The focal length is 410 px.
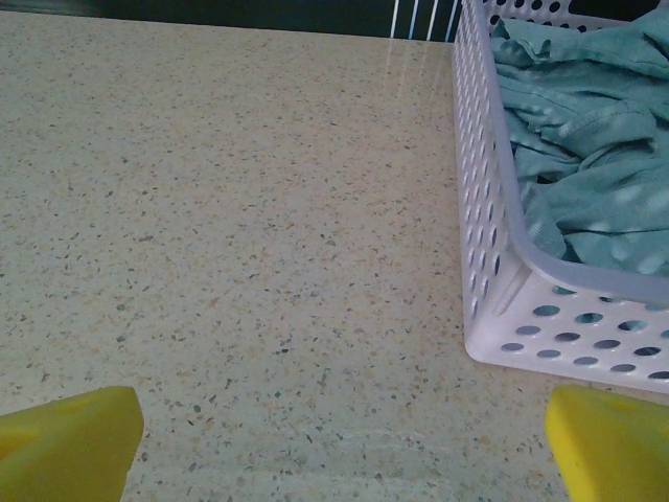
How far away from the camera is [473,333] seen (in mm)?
176

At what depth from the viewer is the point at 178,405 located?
0.167 meters

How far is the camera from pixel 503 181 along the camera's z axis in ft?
0.476

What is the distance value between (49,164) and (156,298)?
13.6 cm

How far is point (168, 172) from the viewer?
0.259m

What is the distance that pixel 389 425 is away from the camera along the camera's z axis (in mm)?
167

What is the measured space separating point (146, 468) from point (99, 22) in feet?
1.386

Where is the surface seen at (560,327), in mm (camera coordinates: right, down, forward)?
(82, 26, 148)

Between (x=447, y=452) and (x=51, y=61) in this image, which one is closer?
(x=447, y=452)

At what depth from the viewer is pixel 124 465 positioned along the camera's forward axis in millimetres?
88

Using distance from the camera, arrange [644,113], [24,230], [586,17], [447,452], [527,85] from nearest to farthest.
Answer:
[447,452] < [24,230] < [644,113] < [527,85] < [586,17]

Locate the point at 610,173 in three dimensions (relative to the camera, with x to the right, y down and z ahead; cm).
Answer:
(14.9, -4.4, 21.9)

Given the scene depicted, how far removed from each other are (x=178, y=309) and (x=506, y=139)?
163 mm

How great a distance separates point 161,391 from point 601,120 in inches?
11.09

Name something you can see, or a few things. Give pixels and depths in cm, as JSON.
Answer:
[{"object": "grey-blue fabric", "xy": [585, 136], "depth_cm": 25.0}]

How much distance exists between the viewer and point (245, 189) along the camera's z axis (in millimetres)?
252

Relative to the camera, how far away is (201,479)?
150 millimetres

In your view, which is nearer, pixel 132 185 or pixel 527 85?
pixel 132 185
